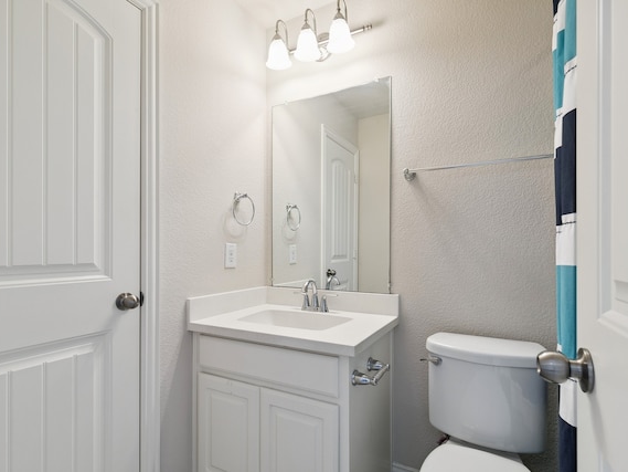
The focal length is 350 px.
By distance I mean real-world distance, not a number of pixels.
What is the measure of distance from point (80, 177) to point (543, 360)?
1332 millimetres

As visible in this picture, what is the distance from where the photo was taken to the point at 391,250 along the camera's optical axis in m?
1.69

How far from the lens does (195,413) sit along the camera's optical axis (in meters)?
1.54

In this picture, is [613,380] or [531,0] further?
[531,0]

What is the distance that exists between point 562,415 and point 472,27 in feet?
4.99

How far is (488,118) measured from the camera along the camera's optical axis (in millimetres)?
1503

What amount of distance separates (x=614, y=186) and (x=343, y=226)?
1.41m

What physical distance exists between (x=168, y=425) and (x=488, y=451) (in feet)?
4.13

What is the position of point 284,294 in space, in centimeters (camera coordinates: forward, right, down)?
(195, -16, 33)

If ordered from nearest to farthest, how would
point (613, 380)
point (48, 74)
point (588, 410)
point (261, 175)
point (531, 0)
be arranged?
1. point (613, 380)
2. point (588, 410)
3. point (48, 74)
4. point (531, 0)
5. point (261, 175)

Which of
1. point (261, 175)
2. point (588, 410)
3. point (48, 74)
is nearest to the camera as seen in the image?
point (588, 410)

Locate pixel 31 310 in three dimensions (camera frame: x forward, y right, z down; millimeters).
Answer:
(1040, -826, 217)

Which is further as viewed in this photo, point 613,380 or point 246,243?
point 246,243

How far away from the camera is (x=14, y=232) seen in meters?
1.01

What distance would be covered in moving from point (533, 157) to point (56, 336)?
1.80 m

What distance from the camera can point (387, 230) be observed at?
1701 mm

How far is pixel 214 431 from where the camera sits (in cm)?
147

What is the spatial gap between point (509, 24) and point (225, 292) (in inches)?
68.4

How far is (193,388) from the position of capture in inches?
61.0

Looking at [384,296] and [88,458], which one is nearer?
[88,458]

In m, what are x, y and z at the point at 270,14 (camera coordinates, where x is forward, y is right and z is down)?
(1.93, -0.23, -1.21)

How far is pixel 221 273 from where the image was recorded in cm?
172

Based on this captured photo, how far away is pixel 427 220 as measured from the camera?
1.61m
